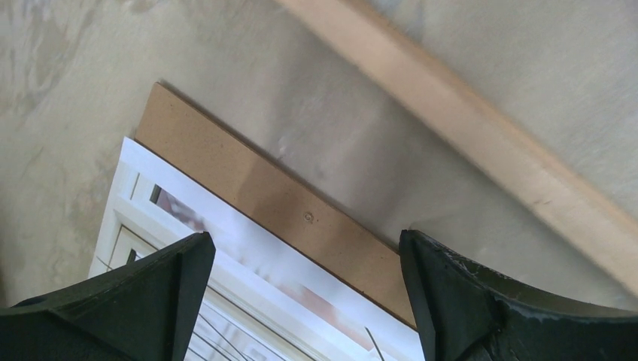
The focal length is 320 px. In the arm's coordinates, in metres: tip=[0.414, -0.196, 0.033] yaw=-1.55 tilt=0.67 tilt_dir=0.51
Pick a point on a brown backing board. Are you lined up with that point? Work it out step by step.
Brown backing board: pixel (184, 137)
Spot straight below the gripper: (316, 228)
Offset right in the image ≈ -0.075 m
Offset up in the image ≈ 0.042 m
Image right, in the arm's axes = (cos(yaw), sin(yaw)) = (cos(-1.55), sin(-1.55)) = (0.021, -1.000)
Image up, in the arm's axes = (-sin(yaw), cos(yaw)) = (1.000, 0.021)
Move = offset right × image right + offset up × image up = -0.075 × (0.021, -1.000) + 0.042 × (1.000, 0.021) = (0.040, 0.076) m
Goal = tip + move = (0.414, -0.196) + (0.040, 0.076) = (0.454, -0.120) m
Distance to move = √(0.040² + 0.076²) = 0.086 m
Lined up (within 0.02 m)? 0.086 ≥ 0.02, so no
